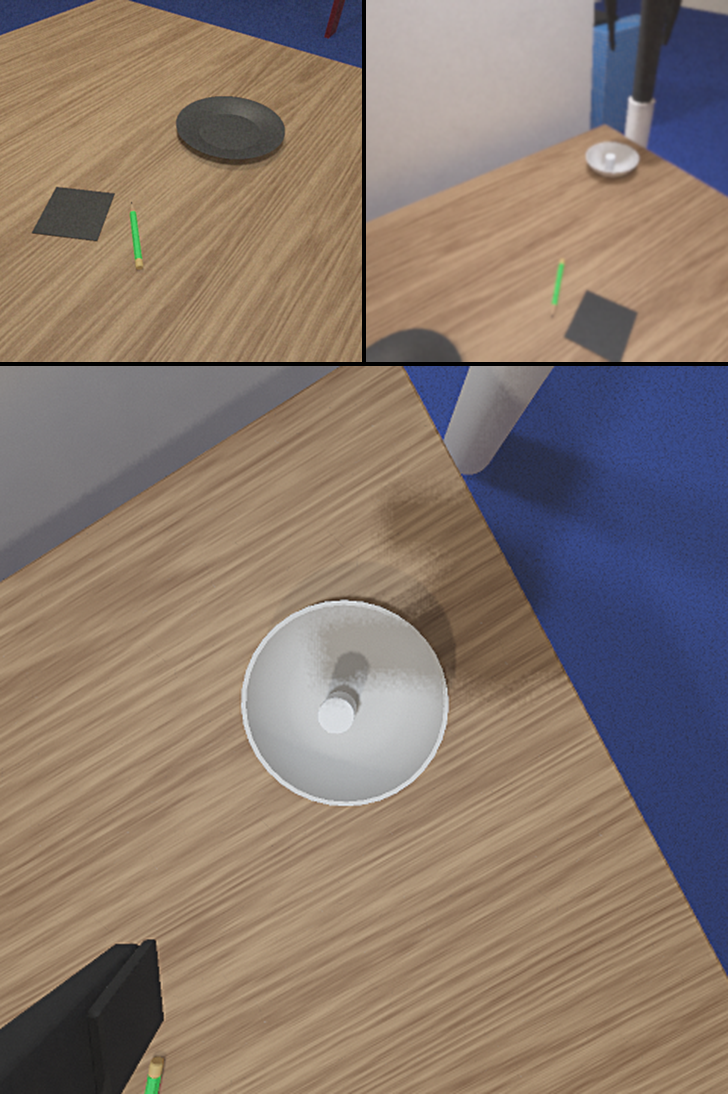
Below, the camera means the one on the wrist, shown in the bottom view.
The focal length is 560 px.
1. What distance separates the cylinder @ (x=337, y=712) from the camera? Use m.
0.376m
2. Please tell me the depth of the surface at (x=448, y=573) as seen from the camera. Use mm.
406mm
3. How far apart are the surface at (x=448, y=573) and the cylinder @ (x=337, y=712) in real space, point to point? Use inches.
5.2in
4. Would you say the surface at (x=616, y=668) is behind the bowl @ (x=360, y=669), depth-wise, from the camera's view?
yes
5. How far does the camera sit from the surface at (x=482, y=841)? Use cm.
43.9cm
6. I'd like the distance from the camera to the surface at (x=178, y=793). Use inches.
17.2in
